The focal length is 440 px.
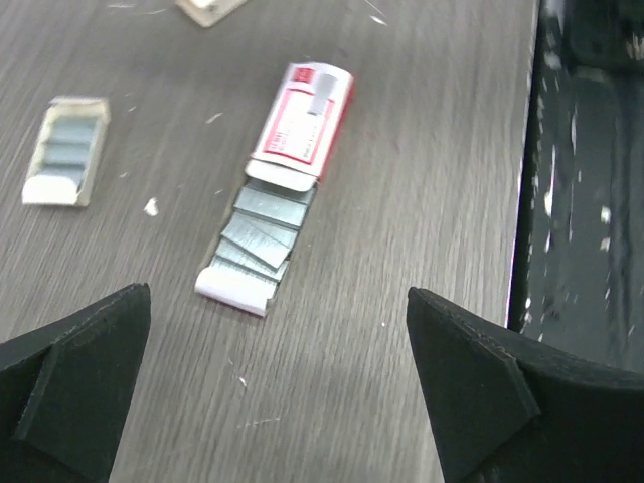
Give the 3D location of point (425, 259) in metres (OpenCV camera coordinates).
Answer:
(0.052, 0.009, 0.227)

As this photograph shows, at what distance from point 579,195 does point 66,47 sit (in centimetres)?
31.8

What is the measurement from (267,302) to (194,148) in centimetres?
10.3

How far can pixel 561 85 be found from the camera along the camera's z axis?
0.267 meters

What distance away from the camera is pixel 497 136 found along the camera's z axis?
10.01 inches

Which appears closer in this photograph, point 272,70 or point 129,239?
point 129,239

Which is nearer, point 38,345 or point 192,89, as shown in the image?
point 38,345

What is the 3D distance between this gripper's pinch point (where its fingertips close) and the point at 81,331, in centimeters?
6.7

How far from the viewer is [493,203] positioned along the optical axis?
23.9 centimetres

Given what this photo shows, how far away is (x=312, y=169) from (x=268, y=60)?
9.2cm

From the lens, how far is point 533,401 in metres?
0.077

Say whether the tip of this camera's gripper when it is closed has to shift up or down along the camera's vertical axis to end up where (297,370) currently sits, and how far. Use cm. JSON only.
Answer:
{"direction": "down", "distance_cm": 4.2}

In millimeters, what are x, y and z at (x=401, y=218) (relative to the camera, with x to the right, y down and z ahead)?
(42, -12, 234)

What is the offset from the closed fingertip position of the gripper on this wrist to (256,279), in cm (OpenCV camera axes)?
(-1.7, -0.1, 6.0)

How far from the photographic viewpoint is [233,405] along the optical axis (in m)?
0.197

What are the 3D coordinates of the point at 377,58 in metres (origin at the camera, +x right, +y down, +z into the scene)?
(0.034, -0.112, 0.271)

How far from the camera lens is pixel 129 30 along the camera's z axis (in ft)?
0.894

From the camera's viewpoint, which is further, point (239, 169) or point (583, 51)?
point (583, 51)

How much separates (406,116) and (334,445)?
18.0 centimetres

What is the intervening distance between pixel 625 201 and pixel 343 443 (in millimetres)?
192

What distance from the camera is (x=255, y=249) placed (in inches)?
8.28

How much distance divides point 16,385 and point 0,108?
0.252m

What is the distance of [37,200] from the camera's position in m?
0.214

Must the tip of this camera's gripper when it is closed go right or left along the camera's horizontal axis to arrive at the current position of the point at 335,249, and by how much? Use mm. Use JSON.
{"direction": "right", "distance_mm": 22}

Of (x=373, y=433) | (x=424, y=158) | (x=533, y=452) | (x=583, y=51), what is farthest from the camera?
(x=583, y=51)

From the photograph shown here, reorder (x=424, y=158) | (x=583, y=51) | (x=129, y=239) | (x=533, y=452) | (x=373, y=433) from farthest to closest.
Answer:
1. (x=583, y=51)
2. (x=424, y=158)
3. (x=129, y=239)
4. (x=373, y=433)
5. (x=533, y=452)

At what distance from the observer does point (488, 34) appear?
281 millimetres
